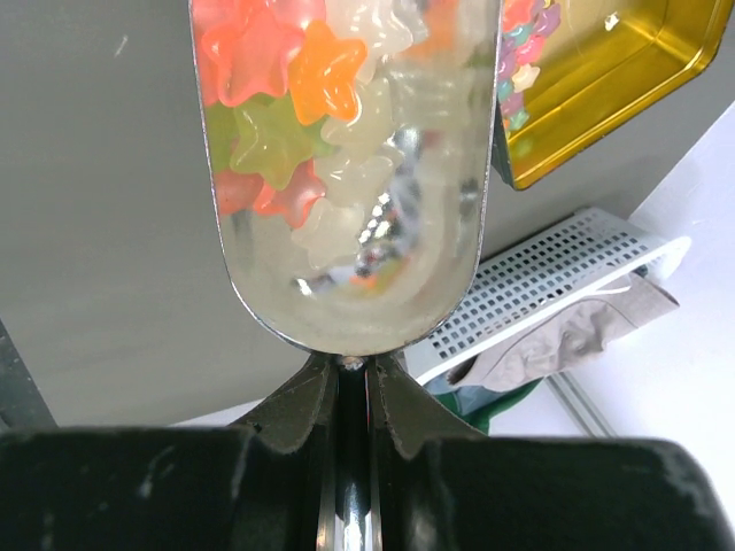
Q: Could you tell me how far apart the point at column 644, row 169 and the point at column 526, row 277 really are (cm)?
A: About 21.5 centimetres apart.
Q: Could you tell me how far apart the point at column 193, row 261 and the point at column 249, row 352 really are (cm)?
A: About 15.9 centimetres apart.
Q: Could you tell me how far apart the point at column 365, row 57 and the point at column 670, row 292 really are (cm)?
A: About 65.2 centimetres apart.
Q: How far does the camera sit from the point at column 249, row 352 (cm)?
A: 46.3 centimetres or so.
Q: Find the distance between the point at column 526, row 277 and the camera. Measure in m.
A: 0.482 metres, roughly.
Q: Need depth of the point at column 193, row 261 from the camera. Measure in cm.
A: It's 33.1 centimetres away.
